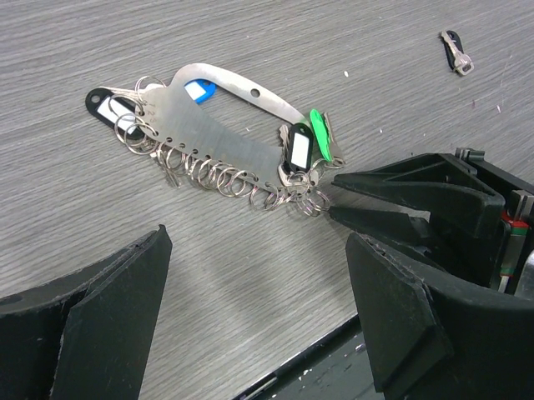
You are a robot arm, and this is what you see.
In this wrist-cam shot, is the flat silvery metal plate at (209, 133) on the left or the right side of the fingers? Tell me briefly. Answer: The flat silvery metal plate at (209, 133) lies to the gripper's left.
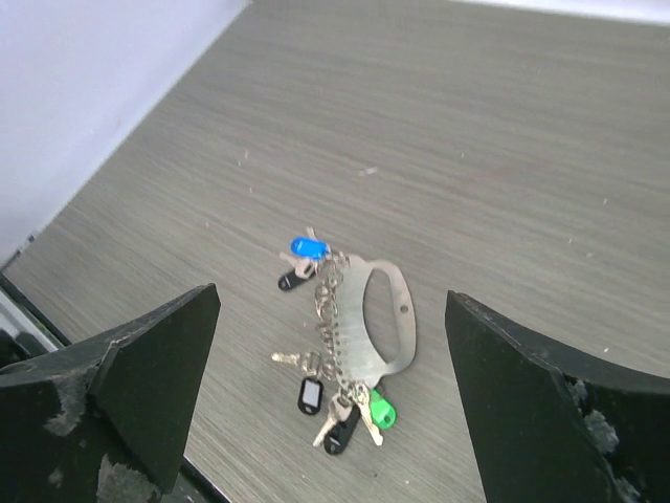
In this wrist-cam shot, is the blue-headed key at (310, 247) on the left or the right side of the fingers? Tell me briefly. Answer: The blue-headed key at (310, 247) lies to the gripper's left.
